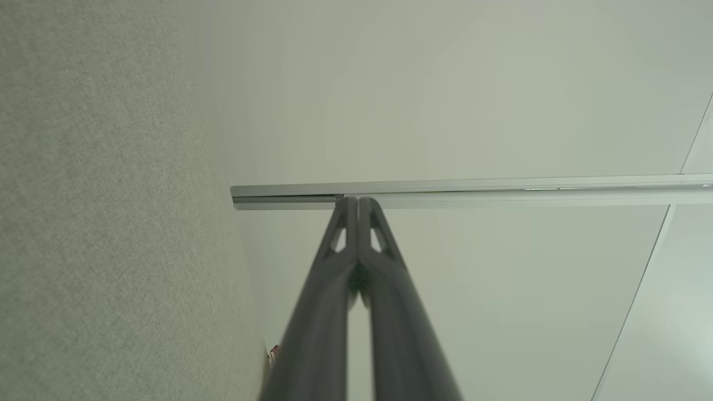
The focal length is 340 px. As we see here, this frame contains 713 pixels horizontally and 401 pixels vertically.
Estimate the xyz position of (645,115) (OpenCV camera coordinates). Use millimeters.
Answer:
(599, -175, 666)

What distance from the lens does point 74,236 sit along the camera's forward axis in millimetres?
189

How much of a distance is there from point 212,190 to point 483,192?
589 mm

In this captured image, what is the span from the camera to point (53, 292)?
0.176 m

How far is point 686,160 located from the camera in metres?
0.708

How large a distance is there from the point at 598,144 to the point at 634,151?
3.46 inches

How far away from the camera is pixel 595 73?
0.632 metres

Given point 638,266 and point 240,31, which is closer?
point 240,31

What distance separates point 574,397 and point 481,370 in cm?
34.6

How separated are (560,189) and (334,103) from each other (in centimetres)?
53.4

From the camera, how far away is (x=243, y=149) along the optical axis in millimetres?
718

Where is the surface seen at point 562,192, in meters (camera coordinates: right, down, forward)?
(0.462, -0.019, 0.745)

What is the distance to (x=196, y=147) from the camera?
332 millimetres

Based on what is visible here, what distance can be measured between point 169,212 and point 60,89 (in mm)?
123

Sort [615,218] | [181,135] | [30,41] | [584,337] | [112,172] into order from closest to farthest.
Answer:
[30,41]
[112,172]
[181,135]
[615,218]
[584,337]

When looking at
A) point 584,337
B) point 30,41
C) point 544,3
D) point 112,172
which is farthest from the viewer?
point 584,337

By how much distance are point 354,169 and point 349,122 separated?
10.3 centimetres

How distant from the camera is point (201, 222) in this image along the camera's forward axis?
1.108ft

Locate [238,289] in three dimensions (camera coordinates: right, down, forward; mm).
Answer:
(-148, 111, 436)

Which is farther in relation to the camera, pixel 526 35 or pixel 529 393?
pixel 529 393

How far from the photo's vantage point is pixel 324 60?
0.632 meters

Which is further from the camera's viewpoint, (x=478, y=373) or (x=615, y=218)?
(x=478, y=373)

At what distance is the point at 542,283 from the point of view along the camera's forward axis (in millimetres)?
862
